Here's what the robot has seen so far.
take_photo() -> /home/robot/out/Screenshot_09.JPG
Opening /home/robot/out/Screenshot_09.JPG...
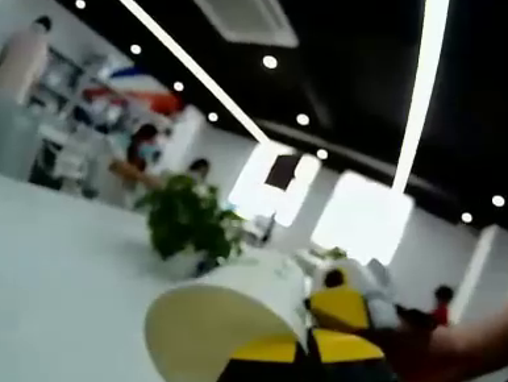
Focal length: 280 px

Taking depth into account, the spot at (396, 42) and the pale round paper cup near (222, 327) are 2.74 meters apart.
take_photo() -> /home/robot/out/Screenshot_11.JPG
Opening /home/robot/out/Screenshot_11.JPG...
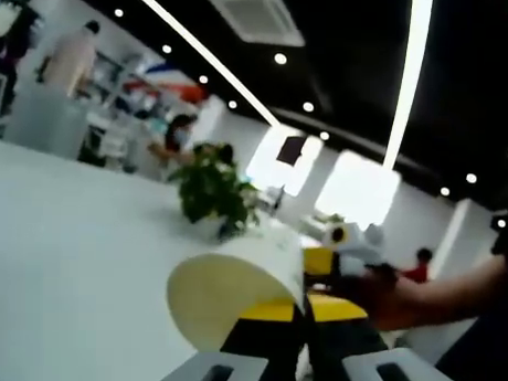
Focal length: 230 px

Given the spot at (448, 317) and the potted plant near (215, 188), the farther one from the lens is the potted plant near (215, 188).
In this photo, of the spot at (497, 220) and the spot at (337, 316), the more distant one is the spot at (497, 220).
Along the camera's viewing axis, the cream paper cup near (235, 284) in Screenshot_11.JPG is 0.10 meters out.
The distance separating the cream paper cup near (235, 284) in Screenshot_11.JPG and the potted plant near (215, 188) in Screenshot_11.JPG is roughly 0.73 meters.
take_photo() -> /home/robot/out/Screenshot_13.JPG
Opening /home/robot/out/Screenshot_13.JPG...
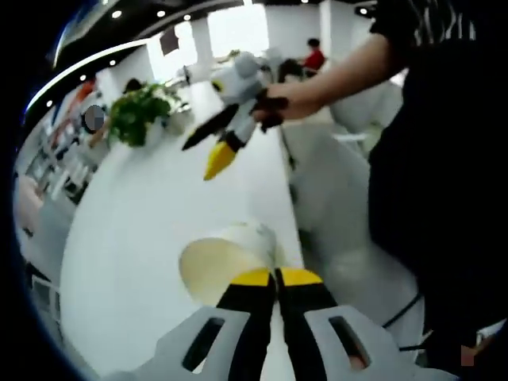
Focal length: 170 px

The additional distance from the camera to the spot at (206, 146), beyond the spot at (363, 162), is 0.33 meters.
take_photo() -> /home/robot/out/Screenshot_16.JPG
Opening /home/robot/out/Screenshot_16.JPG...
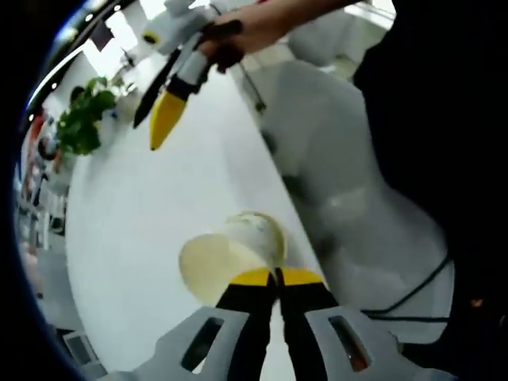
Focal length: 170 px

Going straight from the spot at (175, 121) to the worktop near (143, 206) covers 0.30 meters.
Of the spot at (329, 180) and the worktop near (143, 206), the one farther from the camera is the worktop near (143, 206).
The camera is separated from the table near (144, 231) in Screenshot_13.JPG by 0.36 meters.
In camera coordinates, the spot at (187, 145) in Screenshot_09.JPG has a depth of 6.60 meters.
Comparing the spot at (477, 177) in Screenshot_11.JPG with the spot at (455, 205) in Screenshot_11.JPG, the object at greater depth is the spot at (455, 205) in Screenshot_11.JPG.
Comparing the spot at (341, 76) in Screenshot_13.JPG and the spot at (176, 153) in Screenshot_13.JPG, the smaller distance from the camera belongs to the spot at (341, 76) in Screenshot_13.JPG.
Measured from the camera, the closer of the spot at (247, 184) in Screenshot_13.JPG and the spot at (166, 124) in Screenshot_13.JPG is the spot at (247, 184) in Screenshot_13.JPG.
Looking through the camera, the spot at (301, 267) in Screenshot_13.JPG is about 0.29 meters away.
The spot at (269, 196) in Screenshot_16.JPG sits 0.28 meters from the camera.
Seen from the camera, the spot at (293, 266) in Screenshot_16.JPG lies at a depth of 0.24 meters.
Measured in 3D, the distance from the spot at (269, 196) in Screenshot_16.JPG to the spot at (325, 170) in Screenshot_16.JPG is 0.10 meters.
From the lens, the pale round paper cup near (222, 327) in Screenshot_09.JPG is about 0.10 meters away.
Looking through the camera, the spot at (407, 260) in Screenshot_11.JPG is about 4.33 meters away.
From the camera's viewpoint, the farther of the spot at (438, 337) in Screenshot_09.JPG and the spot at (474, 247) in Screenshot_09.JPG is the spot at (474, 247) in Screenshot_09.JPG.
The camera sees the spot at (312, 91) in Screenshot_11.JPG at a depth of 3.93 meters.
